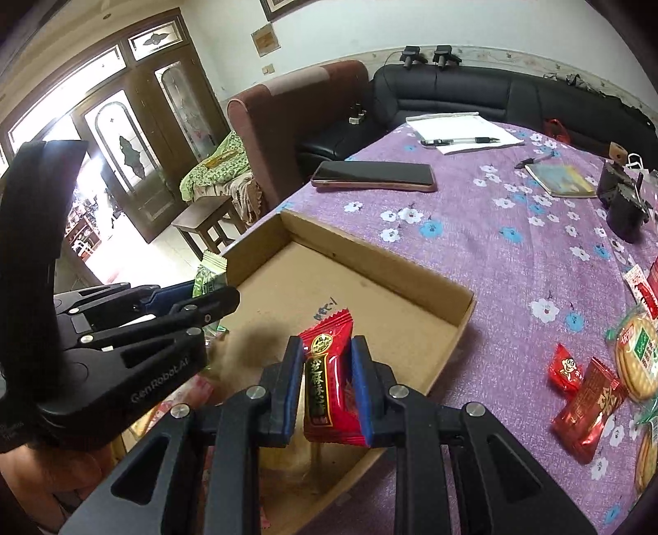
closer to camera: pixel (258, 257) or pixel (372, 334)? pixel (372, 334)
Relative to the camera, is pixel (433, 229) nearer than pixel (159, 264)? yes
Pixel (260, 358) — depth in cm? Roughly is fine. 18
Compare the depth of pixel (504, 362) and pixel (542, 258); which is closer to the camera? pixel (504, 362)
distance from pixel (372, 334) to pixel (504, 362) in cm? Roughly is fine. 10
